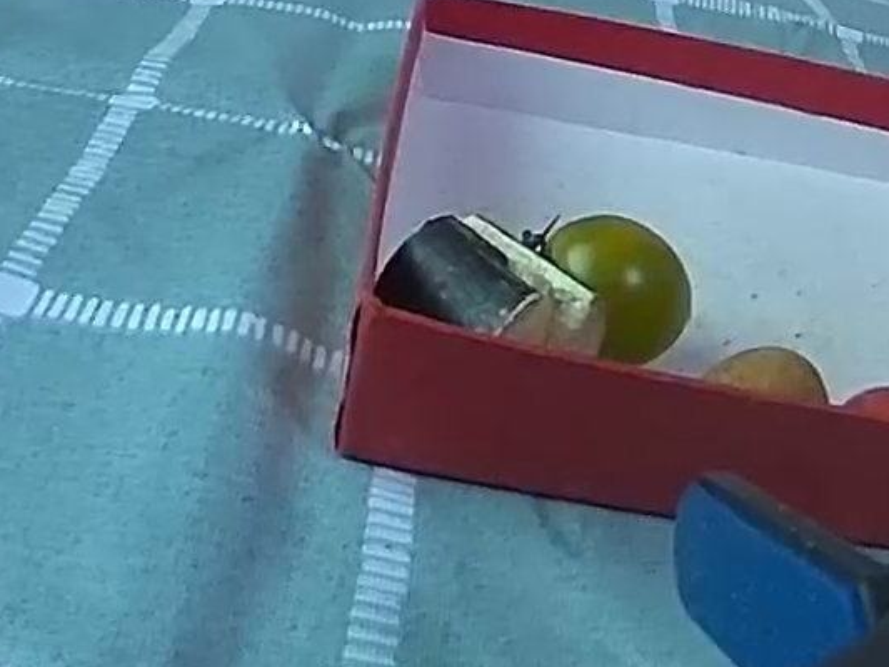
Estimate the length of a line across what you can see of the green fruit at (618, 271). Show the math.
Actual size ~ 3.2 cm
Opposite edges: (588, 217), (664, 350)
Size in the image = sqrt((664 - 588)**2 + (350 - 217)**2) = 153 px
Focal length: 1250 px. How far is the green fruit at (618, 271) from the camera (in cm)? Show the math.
Distance = focal length * actual size / size in the image = 1250 * 3.2 / 153 = 26.1 cm
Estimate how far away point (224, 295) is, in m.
0.27
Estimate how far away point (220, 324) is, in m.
0.26
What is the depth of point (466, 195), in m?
0.33
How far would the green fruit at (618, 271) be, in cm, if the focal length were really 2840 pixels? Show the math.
Distance = focal length * actual size / size in the image = 2840 * 3.2 / 153 = 59.4 cm
